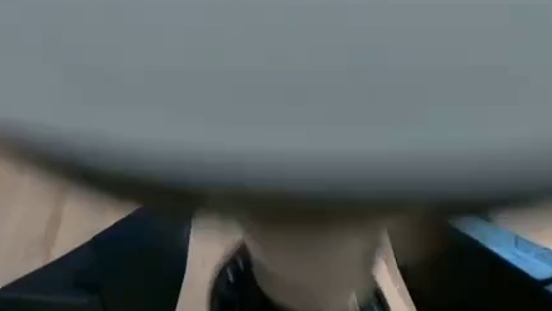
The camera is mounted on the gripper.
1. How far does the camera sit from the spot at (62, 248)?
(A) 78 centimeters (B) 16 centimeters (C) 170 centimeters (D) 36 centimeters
D
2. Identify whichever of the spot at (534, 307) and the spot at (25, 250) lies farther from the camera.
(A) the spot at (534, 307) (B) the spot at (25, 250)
B
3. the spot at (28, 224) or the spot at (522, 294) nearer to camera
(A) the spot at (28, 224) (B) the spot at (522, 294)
B
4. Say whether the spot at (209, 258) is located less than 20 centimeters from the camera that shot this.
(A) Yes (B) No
B
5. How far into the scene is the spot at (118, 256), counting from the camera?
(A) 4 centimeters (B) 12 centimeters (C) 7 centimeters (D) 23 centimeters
C
